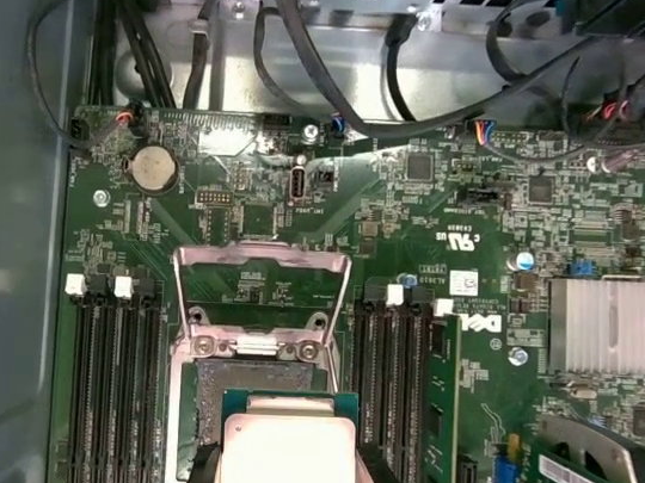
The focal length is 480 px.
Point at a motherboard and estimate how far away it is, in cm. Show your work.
Pixel: (455, 271)
Opposite edges: (59, 310), (637, 315)
Size in the image = √((637 − 59)² + (315 − 310)²) = 578 px
True size ≈ 25.9 cm
Distance = focal length × true size ÷ size in the image = 480 × 25.9 ÷ 578 = 21.5 cm
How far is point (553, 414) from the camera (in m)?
0.22
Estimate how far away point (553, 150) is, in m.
0.22
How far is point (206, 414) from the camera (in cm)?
20.8
